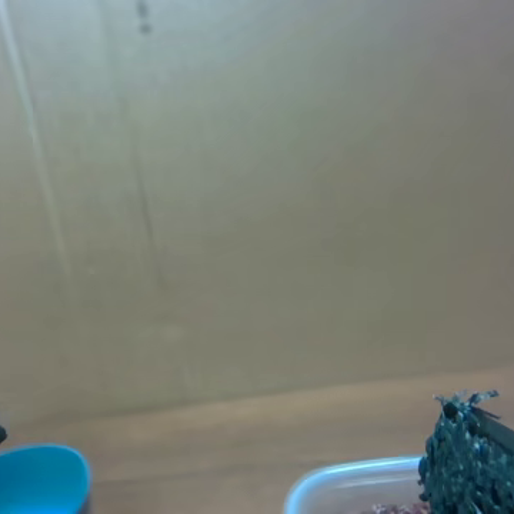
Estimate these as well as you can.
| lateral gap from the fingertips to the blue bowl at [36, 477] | 159 millimetres left |
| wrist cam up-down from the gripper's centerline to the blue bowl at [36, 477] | 282 millimetres down |
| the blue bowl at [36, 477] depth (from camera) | 412 millimetres |
